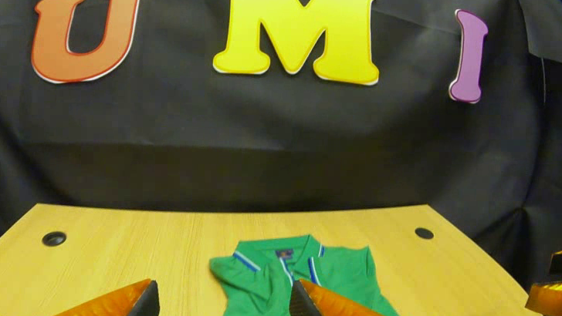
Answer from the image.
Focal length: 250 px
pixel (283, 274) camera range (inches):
13.1
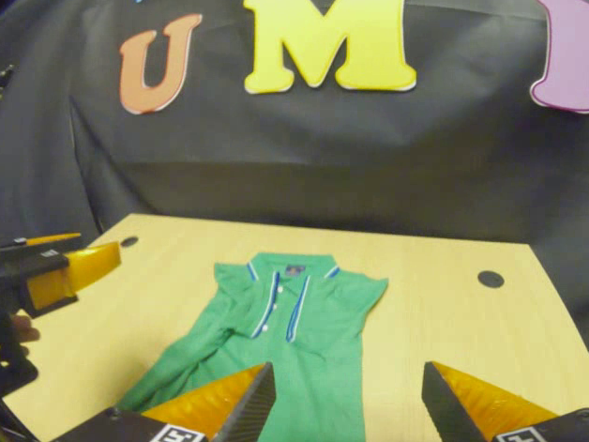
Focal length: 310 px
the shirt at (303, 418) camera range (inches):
11.1
